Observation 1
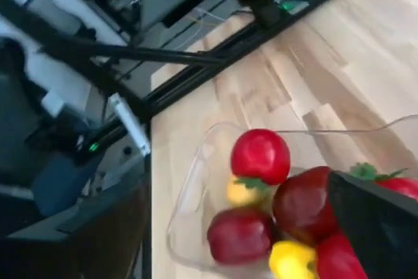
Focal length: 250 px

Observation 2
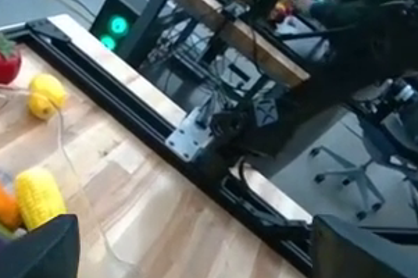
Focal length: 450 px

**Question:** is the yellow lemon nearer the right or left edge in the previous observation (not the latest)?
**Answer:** Right

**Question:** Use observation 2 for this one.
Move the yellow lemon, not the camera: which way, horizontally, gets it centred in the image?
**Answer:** Right

